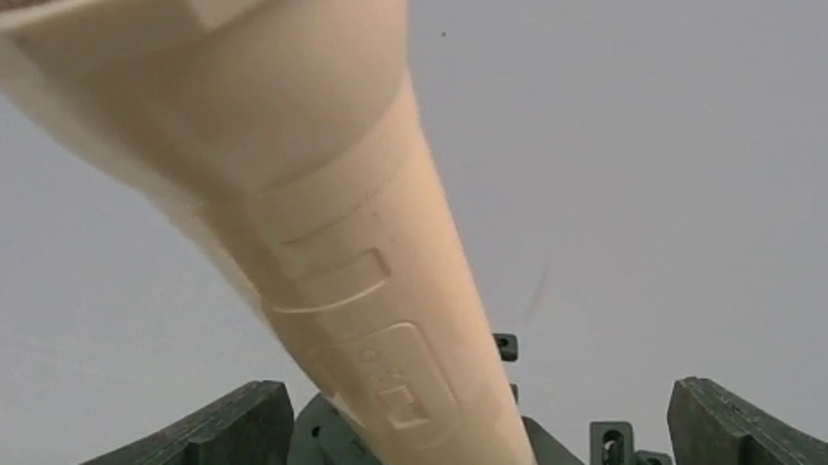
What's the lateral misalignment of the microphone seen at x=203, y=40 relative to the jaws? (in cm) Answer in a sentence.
Relative to the jaws, the side-to-side position of the microphone seen at x=203, y=40 is 1.9 cm left.
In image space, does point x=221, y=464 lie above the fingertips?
No.
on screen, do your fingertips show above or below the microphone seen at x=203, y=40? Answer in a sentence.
The fingertips appear below the microphone seen at x=203, y=40 in the picture.
